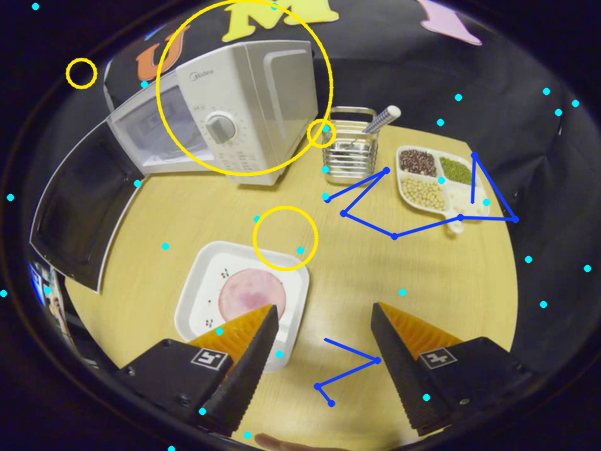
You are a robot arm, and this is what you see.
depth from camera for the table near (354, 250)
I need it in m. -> 0.233
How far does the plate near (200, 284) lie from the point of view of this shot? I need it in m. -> 0.233
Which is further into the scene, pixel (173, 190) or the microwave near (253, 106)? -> pixel (173, 190)
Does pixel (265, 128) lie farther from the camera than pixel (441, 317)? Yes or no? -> yes
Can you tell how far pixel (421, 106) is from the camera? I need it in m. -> 0.410
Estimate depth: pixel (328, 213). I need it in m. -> 0.272
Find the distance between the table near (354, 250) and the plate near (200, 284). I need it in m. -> 0.207
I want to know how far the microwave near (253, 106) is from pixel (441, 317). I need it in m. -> 0.350
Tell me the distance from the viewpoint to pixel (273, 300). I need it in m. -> 0.206
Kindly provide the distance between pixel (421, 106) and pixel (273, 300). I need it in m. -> 0.652
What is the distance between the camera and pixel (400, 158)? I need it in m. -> 0.307
